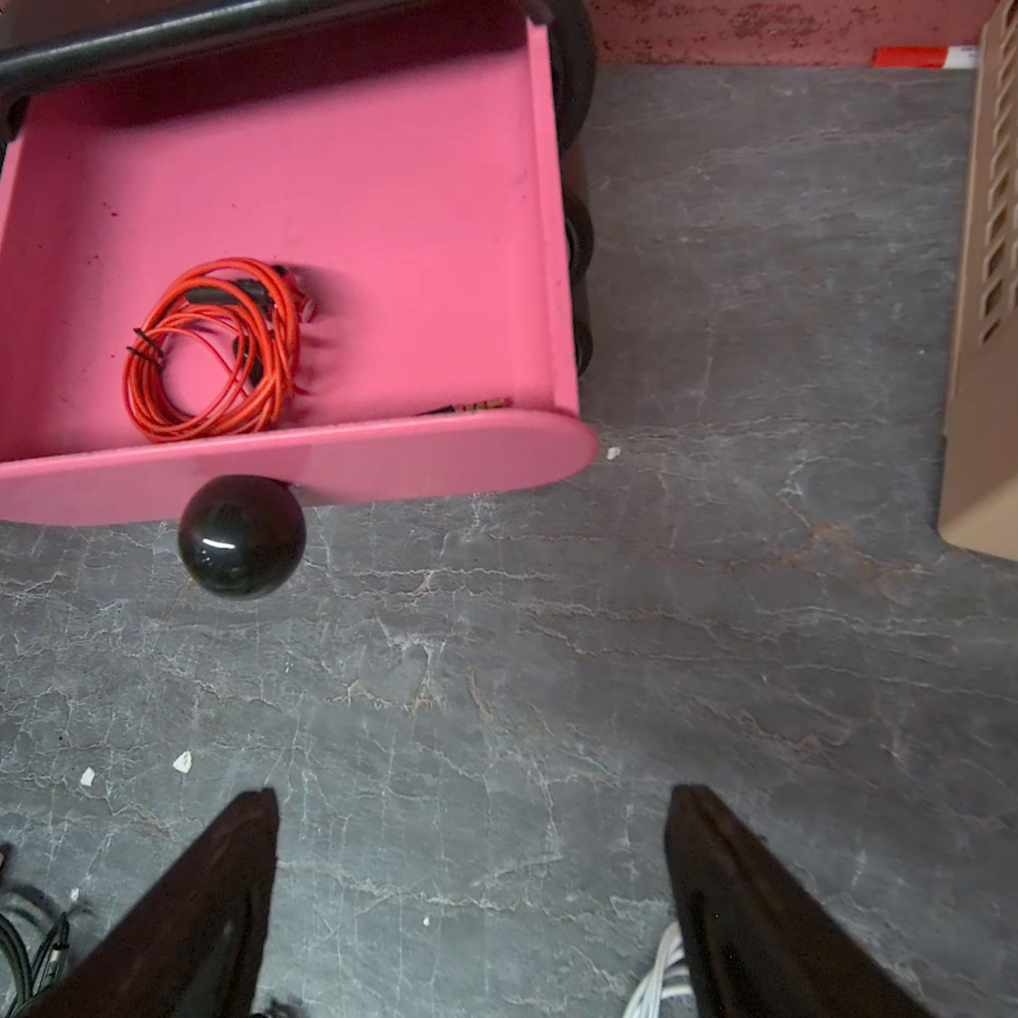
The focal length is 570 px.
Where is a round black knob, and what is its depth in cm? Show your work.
Position in the image: (245, 517)
Edges: (178, 536), (304, 536)
Size in pixels = 304 - 178 = 126 px
Actual size ≈ 2.9 cm
Depth = focal length × actual size / size in pixels = 570 × 2.9 / 126 = 13.1 cm
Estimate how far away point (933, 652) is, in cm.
22.1
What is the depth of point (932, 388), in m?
0.263
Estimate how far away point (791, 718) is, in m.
0.221
